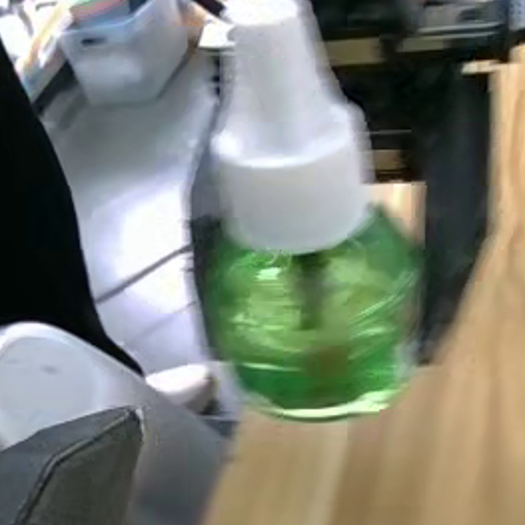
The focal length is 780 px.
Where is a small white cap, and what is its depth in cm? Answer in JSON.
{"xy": [288, 146], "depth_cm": 12.9}
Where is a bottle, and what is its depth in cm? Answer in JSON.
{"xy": [314, 274], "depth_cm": 14.9}
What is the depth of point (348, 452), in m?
0.332
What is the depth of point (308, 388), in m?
0.162
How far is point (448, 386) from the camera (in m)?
0.345
